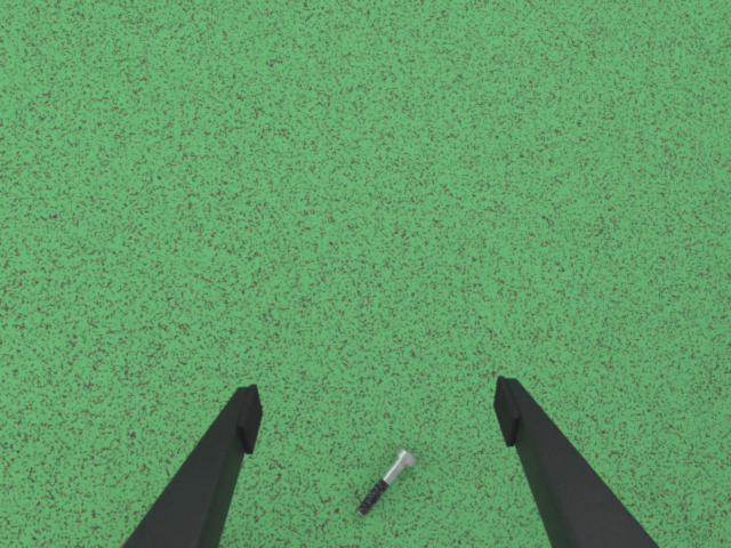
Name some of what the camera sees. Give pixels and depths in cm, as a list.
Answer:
- bolt (386, 478): 26.6 cm

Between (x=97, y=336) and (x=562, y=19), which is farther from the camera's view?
(x=562, y=19)

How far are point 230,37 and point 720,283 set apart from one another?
1.306ft

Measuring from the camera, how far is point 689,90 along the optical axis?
340 mm

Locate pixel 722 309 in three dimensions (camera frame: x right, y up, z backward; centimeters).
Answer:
(25.6, -2.6, -31.3)

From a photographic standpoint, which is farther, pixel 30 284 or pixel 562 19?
pixel 562 19

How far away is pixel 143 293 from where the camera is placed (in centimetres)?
28.3

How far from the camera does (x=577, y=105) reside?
330 mm

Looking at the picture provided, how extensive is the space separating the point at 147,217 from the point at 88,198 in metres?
0.04

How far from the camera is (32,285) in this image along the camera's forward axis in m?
0.28

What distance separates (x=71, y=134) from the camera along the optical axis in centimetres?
29.6

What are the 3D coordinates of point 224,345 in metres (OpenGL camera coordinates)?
(-0.091, -0.046, -0.282)

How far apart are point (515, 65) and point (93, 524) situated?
42.0 cm

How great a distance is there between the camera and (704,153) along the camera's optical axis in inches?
13.07

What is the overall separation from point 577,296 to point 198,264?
26.1 centimetres

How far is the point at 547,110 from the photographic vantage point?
32.7cm

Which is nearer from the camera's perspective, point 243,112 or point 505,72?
point 243,112

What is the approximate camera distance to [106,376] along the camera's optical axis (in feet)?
0.90
